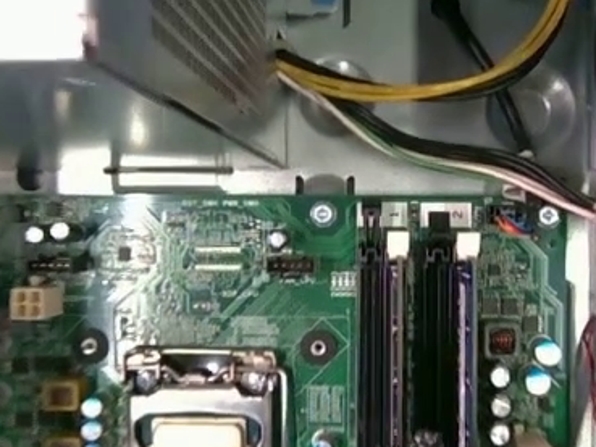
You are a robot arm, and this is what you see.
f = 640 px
Q: distance camera the motherboard located at [252, 297]
In m, please. Digits only.
A: 0.210
Q: How much further from the lens than point [76, 58] is the dark bluish stick located at [464, 346] in m? Digits only.
A: 0.119
Q: depth from camera for point [257, 202]
In m, please. Digits only.
A: 0.211
Q: Say the depth of point [414, 296]. In m, please. Digits only.
A: 0.195
Q: Am I right that point [215, 399] is closer to the camera than point [10, 142], or not? Answer yes or no.
A: no
Q: Give me the depth of point [2, 289]. In m, please. Digits only.
A: 0.220
Q: From the camera, how far is point [454, 118] in m? Digits only.
A: 0.209
